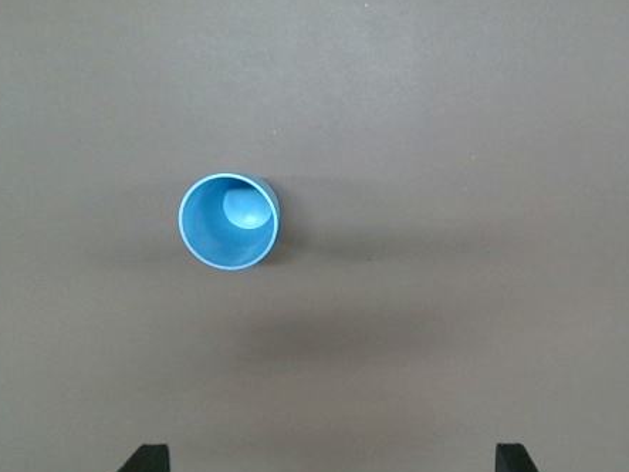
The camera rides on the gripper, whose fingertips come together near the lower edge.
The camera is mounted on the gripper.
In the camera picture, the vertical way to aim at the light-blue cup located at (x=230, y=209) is up.
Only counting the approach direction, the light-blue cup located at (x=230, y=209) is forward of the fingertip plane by 38 cm.
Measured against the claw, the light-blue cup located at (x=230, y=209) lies left.
